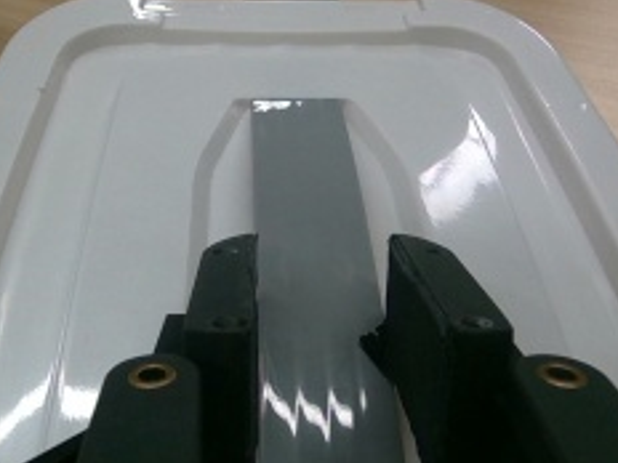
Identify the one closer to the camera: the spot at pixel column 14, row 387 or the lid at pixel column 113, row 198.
The spot at pixel column 14, row 387
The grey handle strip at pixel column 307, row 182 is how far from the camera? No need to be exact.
16 centimetres
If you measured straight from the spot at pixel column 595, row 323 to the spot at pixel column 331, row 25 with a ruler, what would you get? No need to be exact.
15 centimetres
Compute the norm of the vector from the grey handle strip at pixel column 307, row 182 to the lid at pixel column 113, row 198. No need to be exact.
6 centimetres
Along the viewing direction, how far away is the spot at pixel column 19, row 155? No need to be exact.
18 centimetres
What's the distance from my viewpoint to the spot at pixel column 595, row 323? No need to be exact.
16 centimetres
